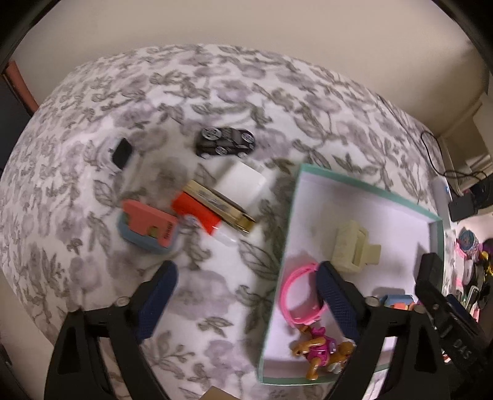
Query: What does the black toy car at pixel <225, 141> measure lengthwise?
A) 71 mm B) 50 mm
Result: A
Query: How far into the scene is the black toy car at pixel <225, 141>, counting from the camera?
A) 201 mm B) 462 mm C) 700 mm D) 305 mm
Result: A
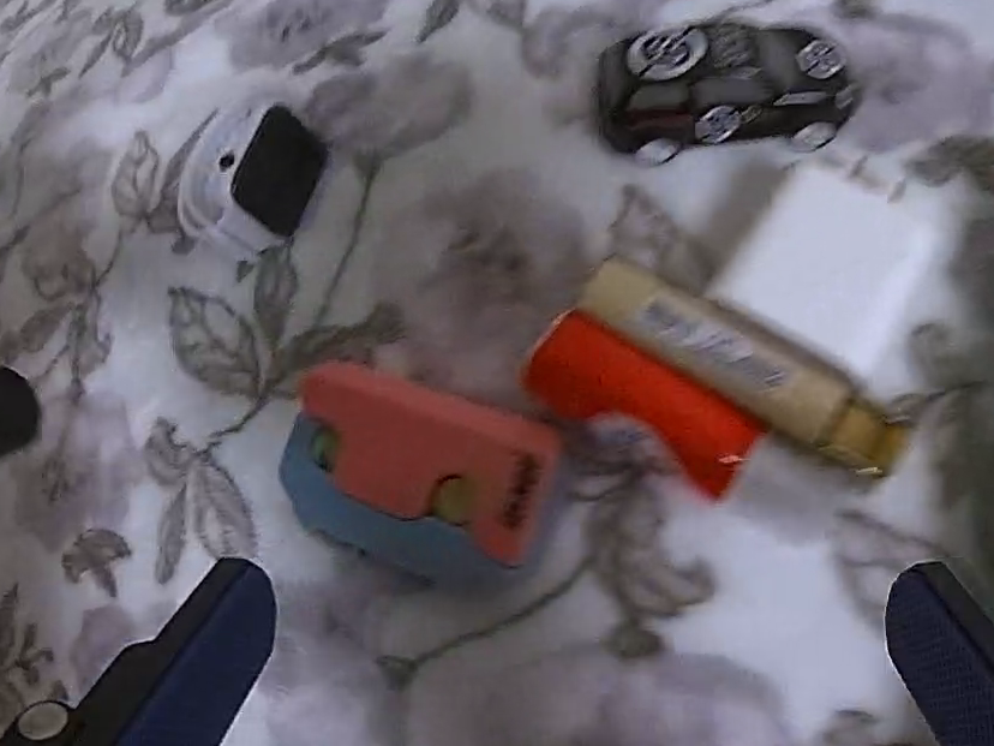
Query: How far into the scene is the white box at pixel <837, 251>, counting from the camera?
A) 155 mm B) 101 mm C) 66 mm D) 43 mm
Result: A
